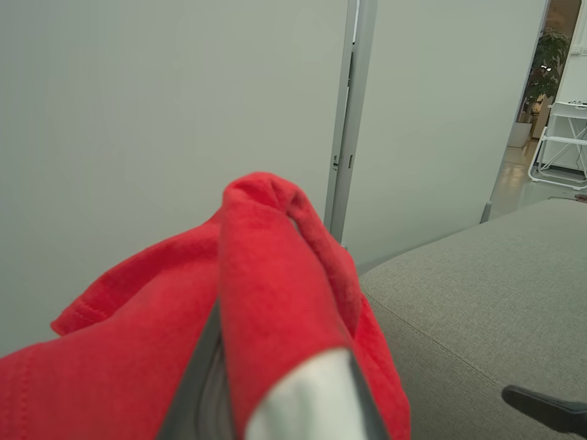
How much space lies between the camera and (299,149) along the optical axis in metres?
0.66

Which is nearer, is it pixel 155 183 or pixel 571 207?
pixel 155 183

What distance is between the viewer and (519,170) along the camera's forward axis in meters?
3.37

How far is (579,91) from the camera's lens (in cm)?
300.4

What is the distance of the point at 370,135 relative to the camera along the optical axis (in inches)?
30.69

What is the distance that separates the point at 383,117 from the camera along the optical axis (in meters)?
0.79

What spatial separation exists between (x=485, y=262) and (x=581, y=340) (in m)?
0.19

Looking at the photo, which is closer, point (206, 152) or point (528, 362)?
point (528, 362)

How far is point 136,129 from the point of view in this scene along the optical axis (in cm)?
43.8

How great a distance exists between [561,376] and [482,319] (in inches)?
3.92

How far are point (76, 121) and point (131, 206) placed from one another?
5.95 inches

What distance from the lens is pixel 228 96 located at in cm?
51.4

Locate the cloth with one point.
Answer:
(268,294)

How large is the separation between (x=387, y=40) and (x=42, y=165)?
0.74 metres

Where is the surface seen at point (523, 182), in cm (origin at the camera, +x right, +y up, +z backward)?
(217.9, 36.0, -296.1)

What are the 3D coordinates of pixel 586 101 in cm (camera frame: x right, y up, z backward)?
(284.9, 115.8, -297.4)

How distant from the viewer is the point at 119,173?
44.5 centimetres

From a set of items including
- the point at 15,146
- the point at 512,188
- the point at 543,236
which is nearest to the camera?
the point at 15,146
